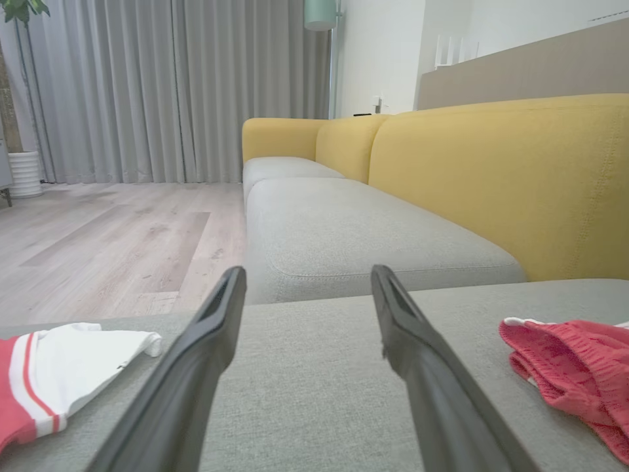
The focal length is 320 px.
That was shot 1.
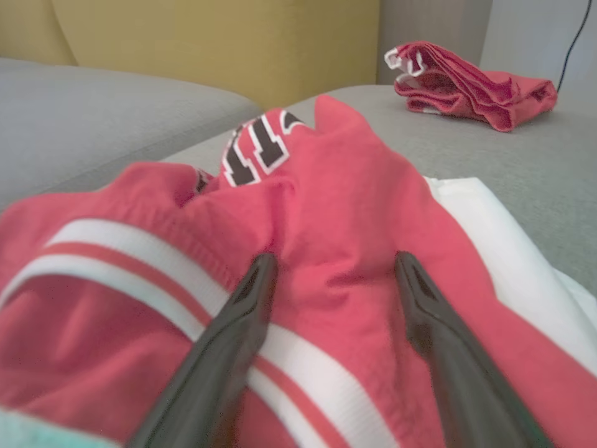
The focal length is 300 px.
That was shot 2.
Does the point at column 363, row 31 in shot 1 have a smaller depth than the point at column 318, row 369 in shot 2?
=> Nope.
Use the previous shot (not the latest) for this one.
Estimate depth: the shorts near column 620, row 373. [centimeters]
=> 19.4
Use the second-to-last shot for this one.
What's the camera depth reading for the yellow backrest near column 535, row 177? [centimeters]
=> 70.5
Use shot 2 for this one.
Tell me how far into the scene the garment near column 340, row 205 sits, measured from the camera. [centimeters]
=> 9.7
